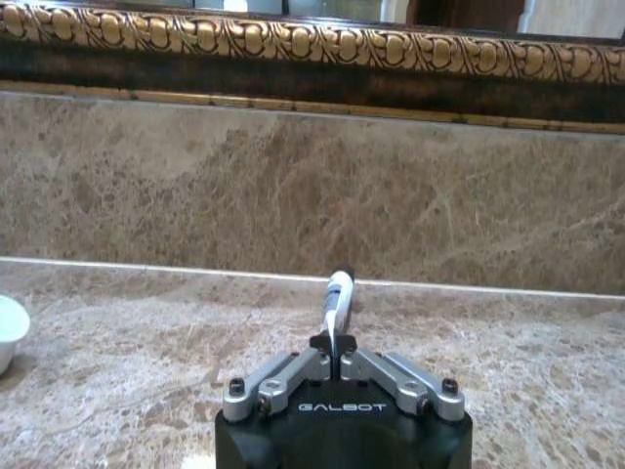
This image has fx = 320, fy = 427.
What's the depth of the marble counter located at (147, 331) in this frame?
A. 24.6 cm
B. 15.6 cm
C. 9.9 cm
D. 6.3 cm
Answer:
A
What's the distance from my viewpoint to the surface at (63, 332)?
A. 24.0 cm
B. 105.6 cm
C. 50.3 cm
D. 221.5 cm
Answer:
A
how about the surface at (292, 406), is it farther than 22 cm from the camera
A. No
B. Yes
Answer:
A
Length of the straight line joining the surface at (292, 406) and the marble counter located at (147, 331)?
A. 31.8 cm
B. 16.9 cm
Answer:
B
